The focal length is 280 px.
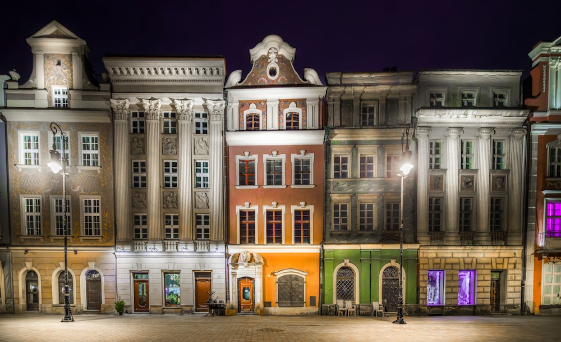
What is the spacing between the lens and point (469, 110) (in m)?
20.2

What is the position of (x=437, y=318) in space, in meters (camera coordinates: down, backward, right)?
(10.36, -19.72, 11.06)

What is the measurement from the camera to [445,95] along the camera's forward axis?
68.7ft

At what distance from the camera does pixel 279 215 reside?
69.3ft

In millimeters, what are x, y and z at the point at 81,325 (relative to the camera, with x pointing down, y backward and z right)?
(9680, -17547, -12513)

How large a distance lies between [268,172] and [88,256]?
1476 cm

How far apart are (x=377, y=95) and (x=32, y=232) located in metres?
27.8

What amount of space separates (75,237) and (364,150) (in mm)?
22551

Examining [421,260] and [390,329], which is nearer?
[390,329]

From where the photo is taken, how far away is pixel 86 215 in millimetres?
20969

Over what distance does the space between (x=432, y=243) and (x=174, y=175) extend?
19826 mm

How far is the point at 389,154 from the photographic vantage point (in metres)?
20.7

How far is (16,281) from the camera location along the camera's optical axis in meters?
20.9

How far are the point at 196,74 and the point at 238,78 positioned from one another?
316 cm

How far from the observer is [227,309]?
2048 cm

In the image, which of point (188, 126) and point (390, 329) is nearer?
point (390, 329)

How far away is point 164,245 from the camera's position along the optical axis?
20828 millimetres

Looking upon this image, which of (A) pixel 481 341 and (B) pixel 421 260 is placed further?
(B) pixel 421 260

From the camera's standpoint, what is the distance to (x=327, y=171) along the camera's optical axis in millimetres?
20875

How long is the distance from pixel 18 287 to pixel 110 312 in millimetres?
7225

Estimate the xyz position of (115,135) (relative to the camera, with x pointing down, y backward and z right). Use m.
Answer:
(-2.63, -20.81, -12.30)
